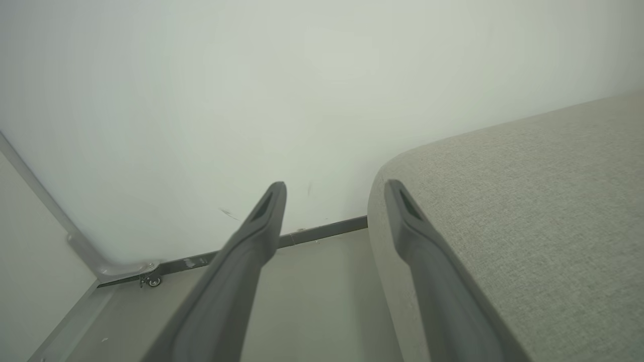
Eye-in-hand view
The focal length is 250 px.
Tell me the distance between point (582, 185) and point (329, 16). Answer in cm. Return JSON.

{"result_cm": 53.3}

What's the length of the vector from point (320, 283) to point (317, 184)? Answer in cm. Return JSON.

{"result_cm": 28.7}

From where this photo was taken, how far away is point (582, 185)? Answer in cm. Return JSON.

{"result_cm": 23.2}

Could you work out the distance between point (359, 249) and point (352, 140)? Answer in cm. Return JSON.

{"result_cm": 33.3}

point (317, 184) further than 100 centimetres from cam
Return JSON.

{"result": false}

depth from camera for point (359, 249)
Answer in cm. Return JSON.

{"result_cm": 77.6}

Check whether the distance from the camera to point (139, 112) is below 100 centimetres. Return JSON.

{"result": true}

